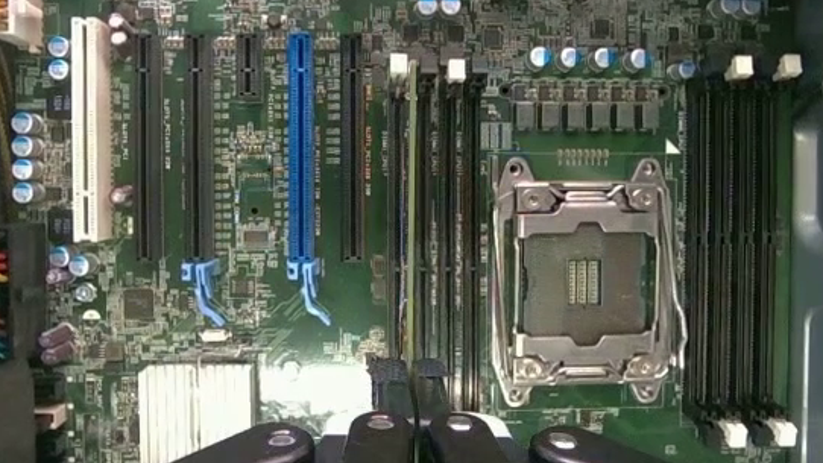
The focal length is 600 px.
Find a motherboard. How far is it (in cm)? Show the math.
Location: (453, 146)
Endpoints: (18, 204), (788, 204)
Apparent size = 788 - 18 = 770 px
Real size ≈ 31.9 cm
Depth = focal length * real size / apparent size = 600 * 31.9 / 770 = 24.9 cm
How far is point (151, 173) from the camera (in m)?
0.237
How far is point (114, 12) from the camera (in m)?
0.229
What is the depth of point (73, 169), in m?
0.225
